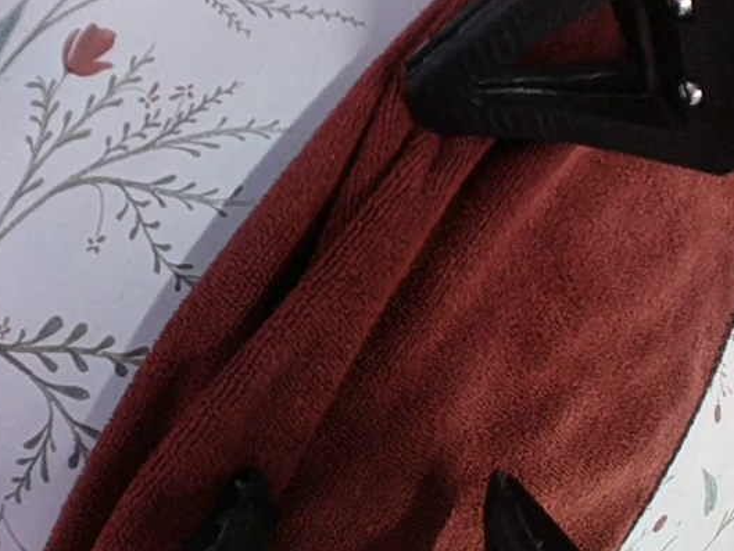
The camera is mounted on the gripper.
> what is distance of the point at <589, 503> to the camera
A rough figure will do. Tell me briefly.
Looks like 115mm.
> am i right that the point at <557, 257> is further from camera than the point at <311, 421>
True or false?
True
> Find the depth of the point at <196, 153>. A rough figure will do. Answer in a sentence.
It's about 102mm away.
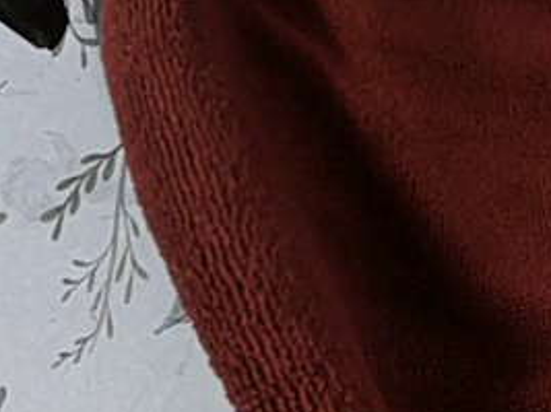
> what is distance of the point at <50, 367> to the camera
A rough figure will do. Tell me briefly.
Looks like 156mm.
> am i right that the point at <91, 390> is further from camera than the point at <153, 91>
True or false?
True
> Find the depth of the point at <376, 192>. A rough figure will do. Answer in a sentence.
It's about 140mm away.
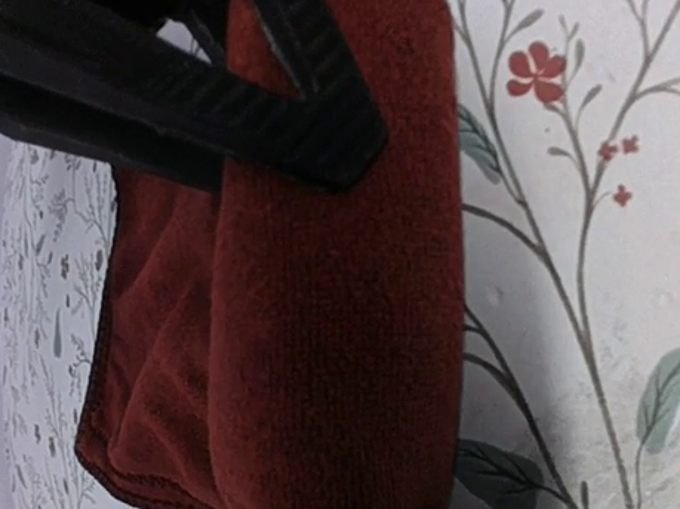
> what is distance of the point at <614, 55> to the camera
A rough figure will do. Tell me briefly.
Looks like 90mm.
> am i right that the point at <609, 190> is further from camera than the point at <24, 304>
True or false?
False
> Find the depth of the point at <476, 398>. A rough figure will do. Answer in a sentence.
It's about 104mm away.
